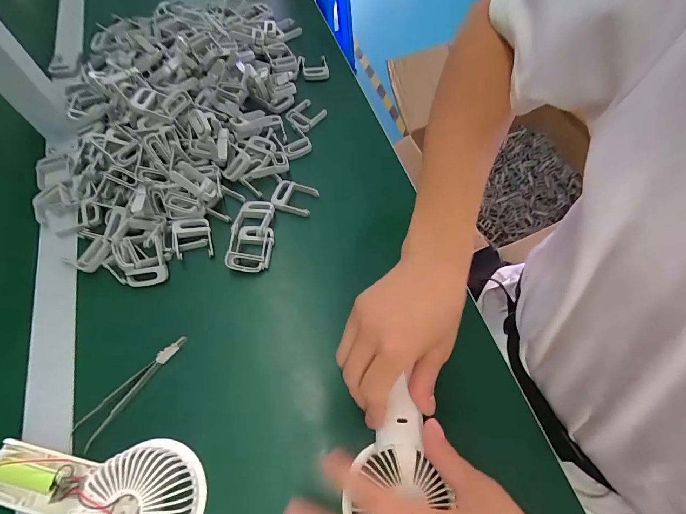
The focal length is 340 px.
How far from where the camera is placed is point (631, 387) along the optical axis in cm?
23.8

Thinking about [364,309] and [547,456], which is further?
[547,456]

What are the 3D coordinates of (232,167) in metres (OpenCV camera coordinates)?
(-0.137, -0.112, 0.420)

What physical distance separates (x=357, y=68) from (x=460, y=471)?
2271mm

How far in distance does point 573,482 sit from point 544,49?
0.390m

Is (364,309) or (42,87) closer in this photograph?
(364,309)

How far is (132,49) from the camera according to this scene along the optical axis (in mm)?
488

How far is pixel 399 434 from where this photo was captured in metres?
0.273

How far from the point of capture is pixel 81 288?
0.361 meters

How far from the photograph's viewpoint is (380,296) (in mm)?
284

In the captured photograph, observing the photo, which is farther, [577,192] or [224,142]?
[577,192]

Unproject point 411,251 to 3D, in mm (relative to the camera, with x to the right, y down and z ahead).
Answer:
(61, -5, 300)

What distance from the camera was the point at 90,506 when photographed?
24.0 centimetres

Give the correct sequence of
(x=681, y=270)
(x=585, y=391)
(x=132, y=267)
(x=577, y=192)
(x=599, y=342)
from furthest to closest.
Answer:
1. (x=577, y=192)
2. (x=132, y=267)
3. (x=585, y=391)
4. (x=599, y=342)
5. (x=681, y=270)

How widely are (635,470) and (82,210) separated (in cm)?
59.3

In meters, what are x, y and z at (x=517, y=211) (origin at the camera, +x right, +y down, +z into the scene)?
(0.604, -0.159, 1.177)

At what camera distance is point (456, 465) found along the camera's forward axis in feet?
0.800

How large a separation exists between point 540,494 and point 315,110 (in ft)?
1.698

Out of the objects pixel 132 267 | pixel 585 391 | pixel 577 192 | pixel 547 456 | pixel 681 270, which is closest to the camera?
pixel 681 270

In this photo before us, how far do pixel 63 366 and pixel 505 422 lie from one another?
0.436 meters

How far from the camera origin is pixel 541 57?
9.21 inches

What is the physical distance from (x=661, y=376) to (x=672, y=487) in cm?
9.8

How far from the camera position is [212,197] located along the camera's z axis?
0.379 metres
